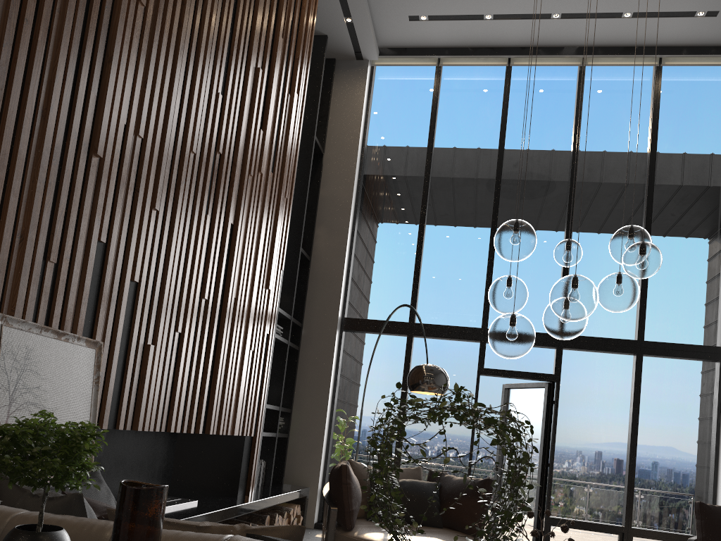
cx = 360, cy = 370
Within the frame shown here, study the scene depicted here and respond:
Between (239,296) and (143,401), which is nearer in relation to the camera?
(143,401)

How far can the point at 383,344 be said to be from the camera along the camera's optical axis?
748cm

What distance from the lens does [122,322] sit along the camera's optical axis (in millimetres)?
3385

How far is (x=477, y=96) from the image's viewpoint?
7.65 metres

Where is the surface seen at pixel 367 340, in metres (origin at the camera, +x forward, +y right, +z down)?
(7.52, 0.08, -0.37)

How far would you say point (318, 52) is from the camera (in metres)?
7.26

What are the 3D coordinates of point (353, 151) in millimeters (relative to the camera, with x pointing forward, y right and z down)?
(7553, -82, -2684)

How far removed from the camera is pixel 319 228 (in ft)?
24.6

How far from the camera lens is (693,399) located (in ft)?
22.3

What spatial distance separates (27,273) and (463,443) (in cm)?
538

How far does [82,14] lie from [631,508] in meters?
6.49

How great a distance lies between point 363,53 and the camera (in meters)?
7.55

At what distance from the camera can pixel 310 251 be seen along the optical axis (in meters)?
7.45

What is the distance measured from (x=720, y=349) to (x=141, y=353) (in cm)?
605

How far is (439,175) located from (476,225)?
80 centimetres

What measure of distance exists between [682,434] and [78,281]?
247 inches

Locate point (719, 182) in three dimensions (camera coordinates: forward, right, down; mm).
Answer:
(7020, 4094, -2149)

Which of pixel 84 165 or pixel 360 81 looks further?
pixel 360 81

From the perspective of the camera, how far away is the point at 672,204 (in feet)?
23.2

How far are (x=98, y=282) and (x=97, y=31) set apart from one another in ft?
3.97

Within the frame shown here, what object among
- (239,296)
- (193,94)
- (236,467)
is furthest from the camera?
(236,467)

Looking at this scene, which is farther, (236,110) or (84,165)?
(236,110)

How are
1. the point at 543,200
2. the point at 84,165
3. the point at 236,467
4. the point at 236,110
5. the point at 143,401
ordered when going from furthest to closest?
the point at 543,200 → the point at 236,467 → the point at 236,110 → the point at 143,401 → the point at 84,165
